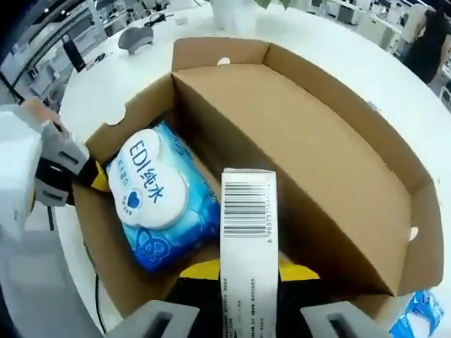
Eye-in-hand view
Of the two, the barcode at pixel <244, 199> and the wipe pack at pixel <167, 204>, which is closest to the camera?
Going with the barcode.
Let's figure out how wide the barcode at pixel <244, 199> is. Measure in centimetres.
Best guess: 2.1 cm.
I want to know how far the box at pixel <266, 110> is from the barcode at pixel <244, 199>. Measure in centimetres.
That's roughly 9.1 cm.
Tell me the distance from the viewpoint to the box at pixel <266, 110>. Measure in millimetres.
The camera is 141 mm from the box at pixel <266, 110>.
